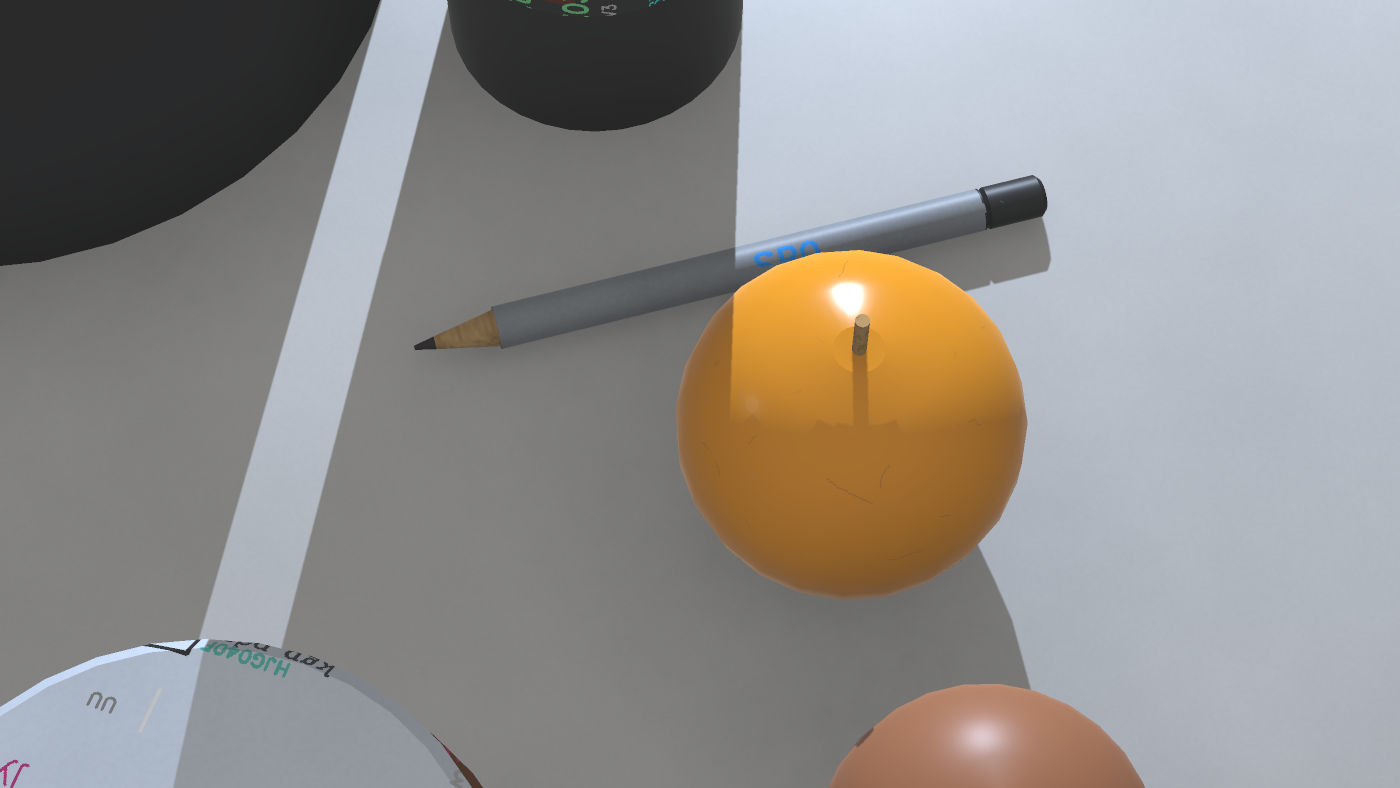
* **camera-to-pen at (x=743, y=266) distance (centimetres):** 52.6
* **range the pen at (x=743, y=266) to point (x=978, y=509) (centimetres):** 8.1
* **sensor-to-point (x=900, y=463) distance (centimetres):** 45.9
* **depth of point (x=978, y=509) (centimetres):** 47.0
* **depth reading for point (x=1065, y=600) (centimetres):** 50.4
